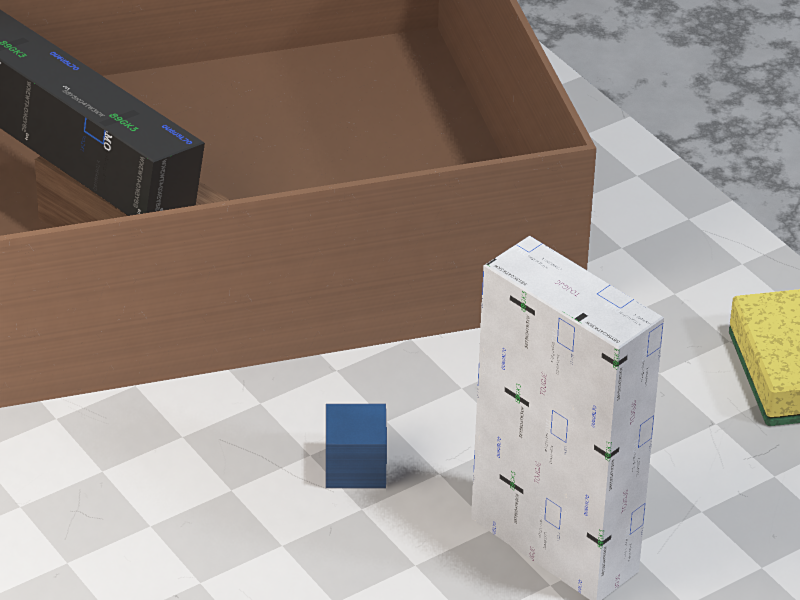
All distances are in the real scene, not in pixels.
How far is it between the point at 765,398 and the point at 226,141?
401 millimetres

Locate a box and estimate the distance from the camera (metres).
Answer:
(564, 417), 1.579 metres

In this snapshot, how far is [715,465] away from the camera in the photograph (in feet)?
5.65

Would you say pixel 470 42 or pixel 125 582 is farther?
pixel 470 42

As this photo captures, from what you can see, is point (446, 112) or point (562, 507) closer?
point (562, 507)

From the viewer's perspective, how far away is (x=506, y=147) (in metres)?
1.92

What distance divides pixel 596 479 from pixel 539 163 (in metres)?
0.23

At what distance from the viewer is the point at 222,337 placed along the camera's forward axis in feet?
5.77

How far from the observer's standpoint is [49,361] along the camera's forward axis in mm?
1733

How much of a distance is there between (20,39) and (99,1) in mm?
110

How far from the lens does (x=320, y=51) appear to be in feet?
6.60

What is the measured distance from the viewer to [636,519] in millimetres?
1623

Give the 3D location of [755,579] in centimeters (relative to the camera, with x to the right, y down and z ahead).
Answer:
(19.0, 15.0, 165.3)

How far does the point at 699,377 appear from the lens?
177.8 cm

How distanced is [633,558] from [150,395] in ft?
0.99

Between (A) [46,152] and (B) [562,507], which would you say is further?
(A) [46,152]

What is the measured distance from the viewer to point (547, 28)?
3.34 meters

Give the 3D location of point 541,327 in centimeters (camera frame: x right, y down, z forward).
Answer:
(7.1, 1.4, 155.7)
